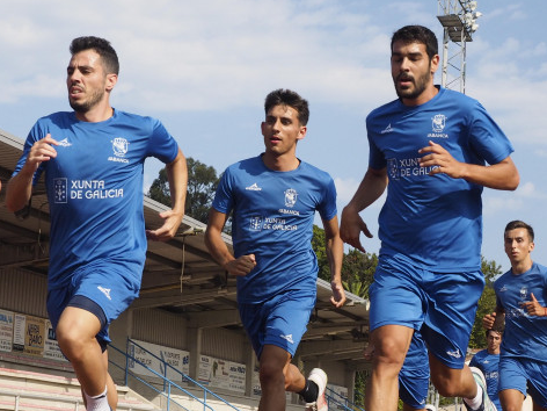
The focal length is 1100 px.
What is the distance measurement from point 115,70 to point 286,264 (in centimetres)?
188

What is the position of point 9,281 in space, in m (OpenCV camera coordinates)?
(-7.02, 2.03, 28.99)

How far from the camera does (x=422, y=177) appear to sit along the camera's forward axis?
6077 mm

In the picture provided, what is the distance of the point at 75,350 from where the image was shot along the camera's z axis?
5291 mm

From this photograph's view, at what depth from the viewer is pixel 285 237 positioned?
739 centimetres

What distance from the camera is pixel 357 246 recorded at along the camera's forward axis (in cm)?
666

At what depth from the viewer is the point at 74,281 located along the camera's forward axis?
18.7 feet

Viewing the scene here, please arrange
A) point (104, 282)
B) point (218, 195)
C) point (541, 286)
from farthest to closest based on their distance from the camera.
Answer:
point (541, 286)
point (218, 195)
point (104, 282)

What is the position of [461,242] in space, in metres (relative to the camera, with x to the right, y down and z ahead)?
(1.02, 0.20, 6.08)

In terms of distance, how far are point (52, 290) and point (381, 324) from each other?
68.6 inches

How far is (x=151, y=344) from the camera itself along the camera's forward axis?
34.1m

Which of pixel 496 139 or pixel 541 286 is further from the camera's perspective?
pixel 541 286

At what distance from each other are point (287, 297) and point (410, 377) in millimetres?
949

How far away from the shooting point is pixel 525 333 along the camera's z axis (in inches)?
413

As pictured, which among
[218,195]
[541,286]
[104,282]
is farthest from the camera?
[541,286]

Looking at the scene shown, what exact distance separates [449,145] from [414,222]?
462mm

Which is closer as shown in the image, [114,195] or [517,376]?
[114,195]

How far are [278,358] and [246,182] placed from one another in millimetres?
1225

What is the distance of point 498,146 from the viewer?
6112 millimetres

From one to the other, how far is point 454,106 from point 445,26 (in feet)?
156

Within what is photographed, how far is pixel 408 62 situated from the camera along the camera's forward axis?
6.11 meters

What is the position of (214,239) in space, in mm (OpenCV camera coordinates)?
(-411, 240, 7717)

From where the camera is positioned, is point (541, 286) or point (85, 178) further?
point (541, 286)
